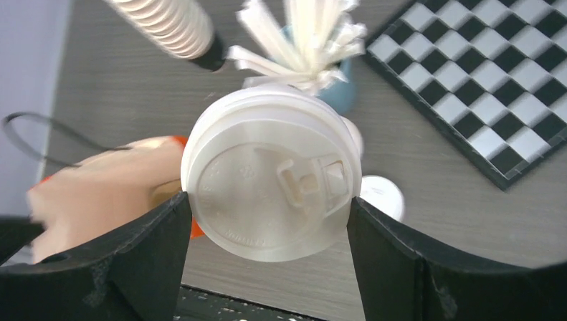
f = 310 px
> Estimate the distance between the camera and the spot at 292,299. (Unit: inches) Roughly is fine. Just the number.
21
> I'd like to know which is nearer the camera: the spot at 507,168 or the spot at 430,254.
spot at 430,254
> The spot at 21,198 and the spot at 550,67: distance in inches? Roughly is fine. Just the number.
44
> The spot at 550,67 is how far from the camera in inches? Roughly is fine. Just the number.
18
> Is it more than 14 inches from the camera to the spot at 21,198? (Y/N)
Y.
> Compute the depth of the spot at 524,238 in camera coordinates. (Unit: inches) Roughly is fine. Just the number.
18
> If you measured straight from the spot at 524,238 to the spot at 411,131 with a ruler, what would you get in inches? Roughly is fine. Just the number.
9
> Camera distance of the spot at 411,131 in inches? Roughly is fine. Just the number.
20
